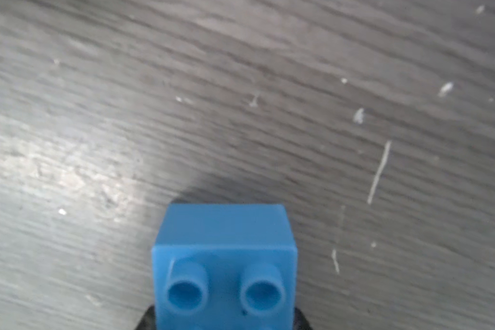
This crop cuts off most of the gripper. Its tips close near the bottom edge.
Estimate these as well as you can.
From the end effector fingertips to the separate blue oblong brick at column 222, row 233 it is 1.5 inches.
